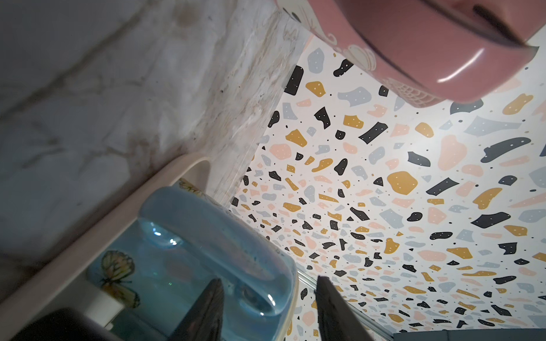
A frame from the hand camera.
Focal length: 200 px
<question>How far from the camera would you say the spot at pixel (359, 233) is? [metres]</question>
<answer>0.607 m.</answer>
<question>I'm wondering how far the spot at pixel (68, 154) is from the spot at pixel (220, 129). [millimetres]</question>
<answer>129 mm.</answer>
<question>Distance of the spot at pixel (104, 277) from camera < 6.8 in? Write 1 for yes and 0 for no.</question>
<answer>1</answer>
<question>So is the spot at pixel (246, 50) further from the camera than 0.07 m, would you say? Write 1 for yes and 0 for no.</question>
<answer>1</answer>
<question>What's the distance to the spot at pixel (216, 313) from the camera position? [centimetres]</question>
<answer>7.8 cm.</answer>
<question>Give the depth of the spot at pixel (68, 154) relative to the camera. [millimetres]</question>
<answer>68 mm.</answer>
